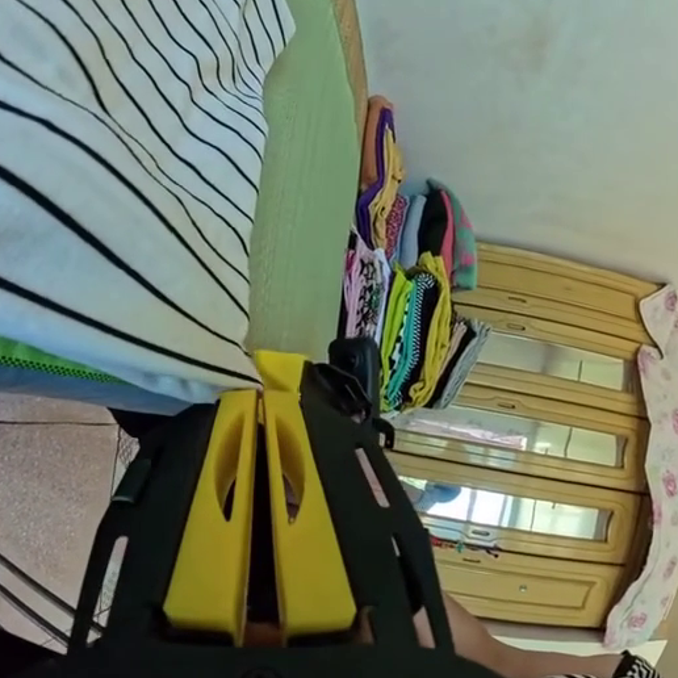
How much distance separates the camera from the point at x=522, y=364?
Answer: 194.6 cm
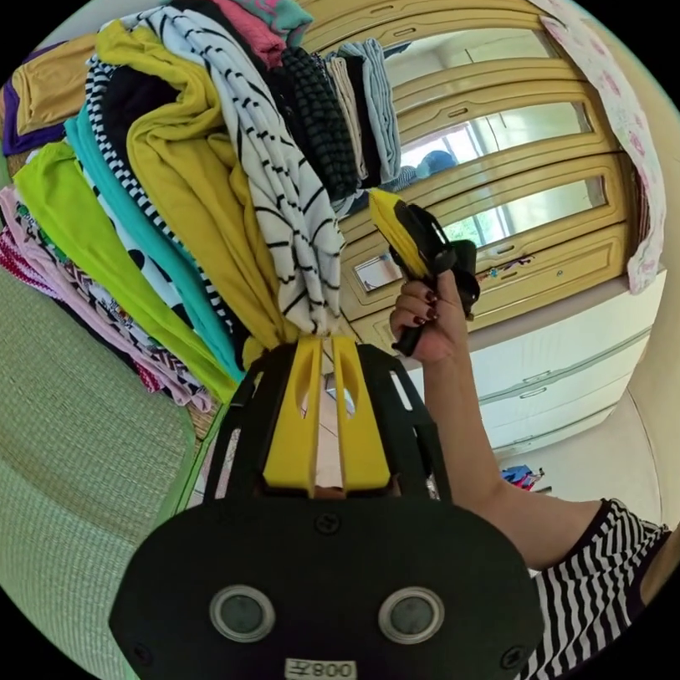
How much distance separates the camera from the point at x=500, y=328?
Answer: 135.3 cm
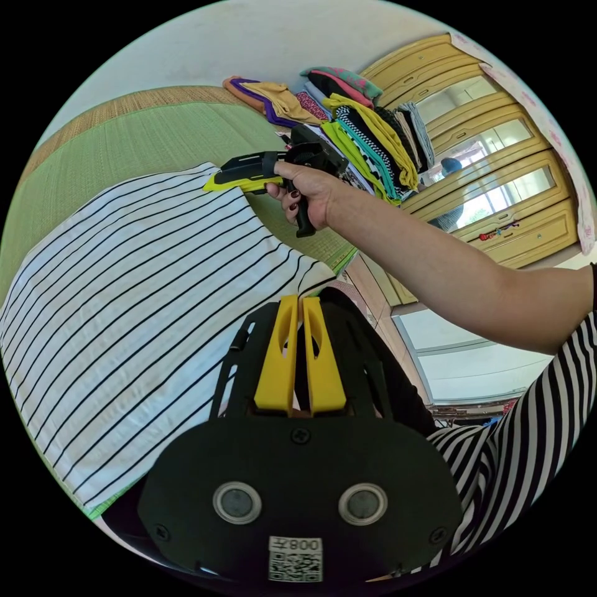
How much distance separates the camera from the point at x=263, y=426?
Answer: 5.0 cm
